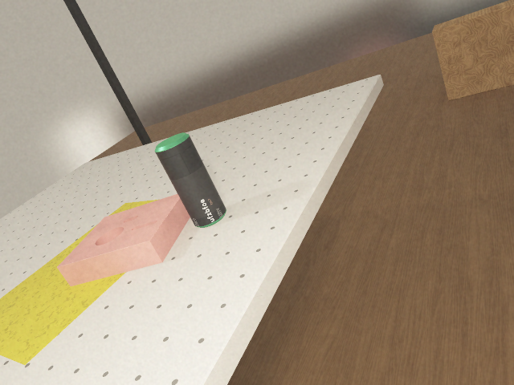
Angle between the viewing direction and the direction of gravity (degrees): 68
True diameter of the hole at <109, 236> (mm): 47
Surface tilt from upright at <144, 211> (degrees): 90
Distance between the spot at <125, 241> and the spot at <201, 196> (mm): 123
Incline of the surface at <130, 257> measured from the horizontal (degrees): 90
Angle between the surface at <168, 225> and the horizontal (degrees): 90
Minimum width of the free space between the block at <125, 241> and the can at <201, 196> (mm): 21
